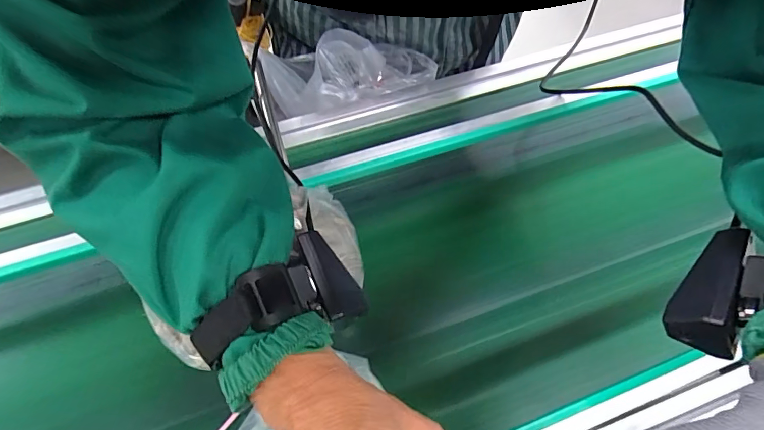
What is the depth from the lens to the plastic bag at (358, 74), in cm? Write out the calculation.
Edges: (275, 109), (436, 63)
True size across the line of sight ≈ 22.5 cm
Size in the image = √((436 − 275)² + (109 − 63)²) = 167 px
Focal length ≈ 410 px
Distance = focal length × true size / size in the image = 410 × 22.5 / 167 = 55.2 cm
